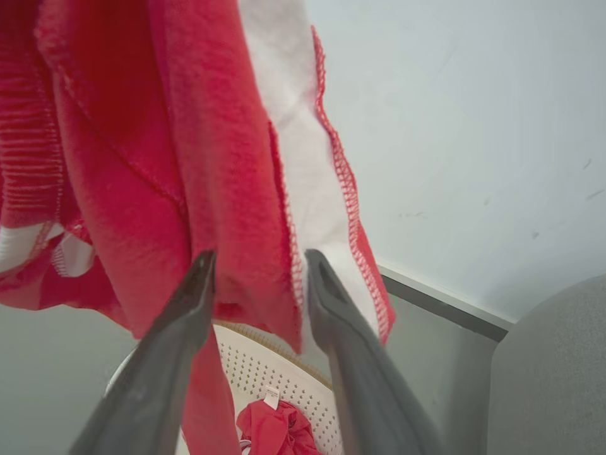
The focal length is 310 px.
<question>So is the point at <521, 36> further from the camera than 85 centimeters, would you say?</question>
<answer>Nope.</answer>
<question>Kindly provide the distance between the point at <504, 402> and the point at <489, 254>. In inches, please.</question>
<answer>Roughly 10.4 inches in a straight line.</answer>
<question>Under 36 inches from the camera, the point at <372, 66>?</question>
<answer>Yep.</answer>
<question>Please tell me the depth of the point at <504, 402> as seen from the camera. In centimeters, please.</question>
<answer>About 39.8 centimeters from the camera.</answer>
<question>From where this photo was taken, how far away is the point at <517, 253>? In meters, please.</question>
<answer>Around 0.557 meters.</answer>
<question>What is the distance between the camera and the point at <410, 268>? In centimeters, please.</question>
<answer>66.6 centimeters from the camera.</answer>
